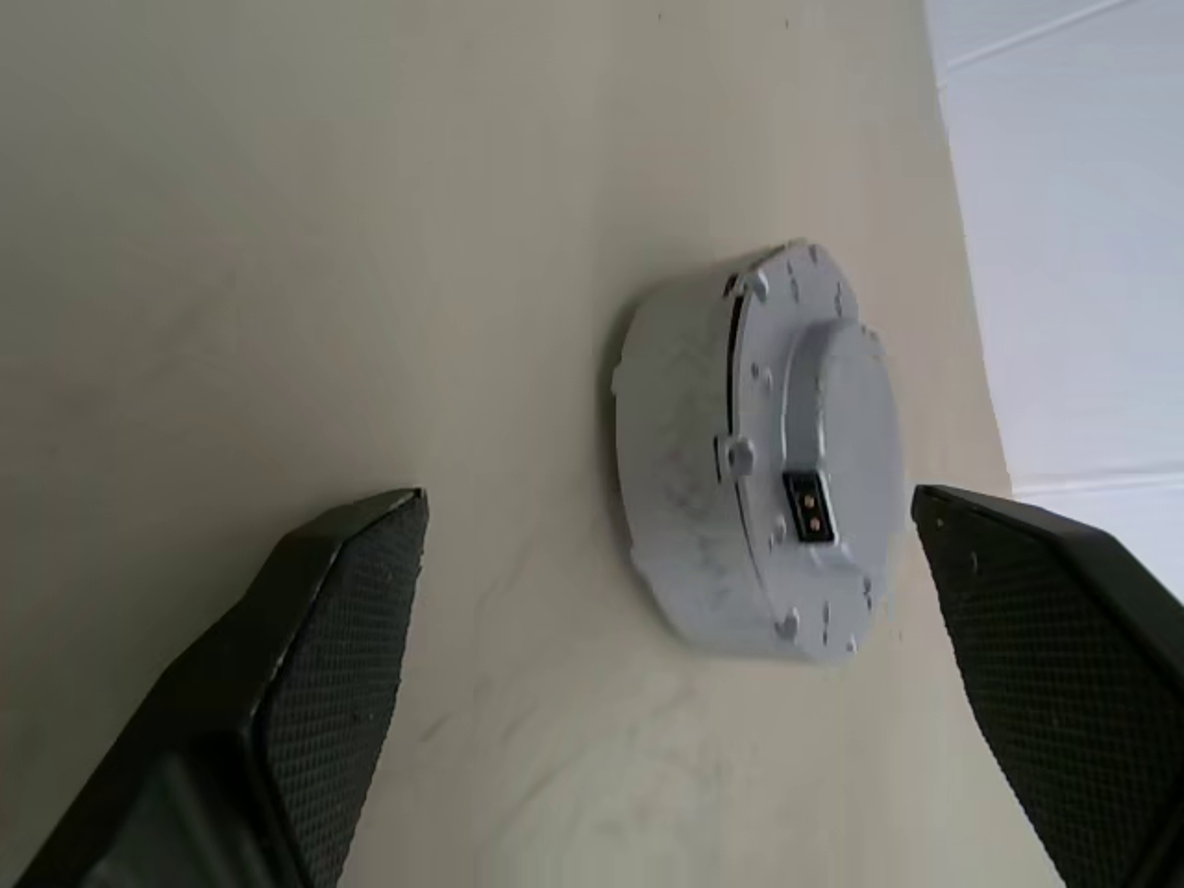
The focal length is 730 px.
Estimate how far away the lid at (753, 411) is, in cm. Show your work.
Actual size: about 7.8 cm
Endpoints: (735, 259), (782, 657)
Size in the image = sqrt((782 - 735)^2 + (657 - 259)^2) = 401 px
Depth = focal length * actual size / size in the image = 730 * 7.8 / 401 = 14.2 cm
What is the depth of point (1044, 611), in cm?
7.1
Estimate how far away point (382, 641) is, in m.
0.08
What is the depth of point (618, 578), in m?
0.15
